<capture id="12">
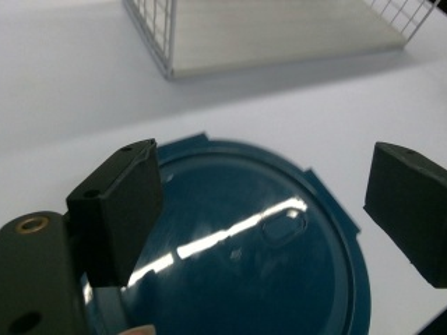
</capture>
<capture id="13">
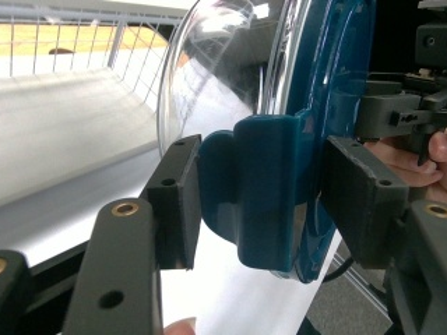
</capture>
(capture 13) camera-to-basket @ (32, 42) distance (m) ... 0.435
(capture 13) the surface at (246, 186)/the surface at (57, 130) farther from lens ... surface at (57, 130)
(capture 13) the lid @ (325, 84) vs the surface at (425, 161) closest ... lid @ (325, 84)
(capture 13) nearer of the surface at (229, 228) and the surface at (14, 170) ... surface at (229, 228)
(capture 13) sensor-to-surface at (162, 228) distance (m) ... 0.082
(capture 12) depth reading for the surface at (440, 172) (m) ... 0.080
